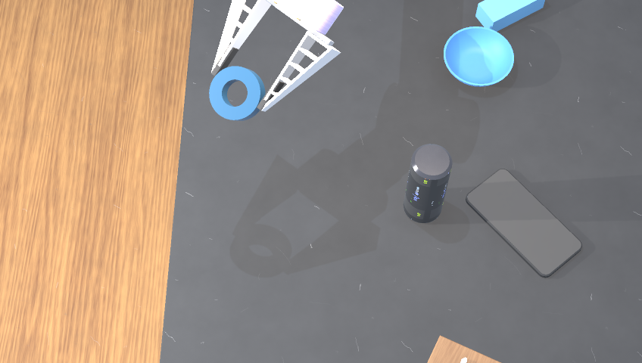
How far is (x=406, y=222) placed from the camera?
6.104 ft

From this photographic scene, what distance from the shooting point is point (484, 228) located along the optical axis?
1860mm

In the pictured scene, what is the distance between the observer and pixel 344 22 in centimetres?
201.4

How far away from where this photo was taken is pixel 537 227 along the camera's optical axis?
6.082 feet

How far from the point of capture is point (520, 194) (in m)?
1.88

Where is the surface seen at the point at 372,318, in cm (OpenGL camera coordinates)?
(6.7, -18.1, -179.2)

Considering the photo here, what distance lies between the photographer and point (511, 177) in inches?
74.38

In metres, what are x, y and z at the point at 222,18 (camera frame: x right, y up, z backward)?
(-0.146, 0.241, -2.010)

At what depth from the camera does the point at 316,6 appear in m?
1.56

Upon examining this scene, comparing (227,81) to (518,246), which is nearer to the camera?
(227,81)

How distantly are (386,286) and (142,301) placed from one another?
75.5 cm

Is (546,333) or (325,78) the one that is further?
(325,78)

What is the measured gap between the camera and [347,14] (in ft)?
6.63

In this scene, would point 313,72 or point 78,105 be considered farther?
point 78,105

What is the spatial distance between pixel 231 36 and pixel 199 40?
37.9 centimetres

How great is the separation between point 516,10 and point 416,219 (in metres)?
0.37

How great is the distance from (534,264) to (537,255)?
0.049 feet

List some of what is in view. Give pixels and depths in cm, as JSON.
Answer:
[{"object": "phone", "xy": [524, 222], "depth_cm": 185.6}]
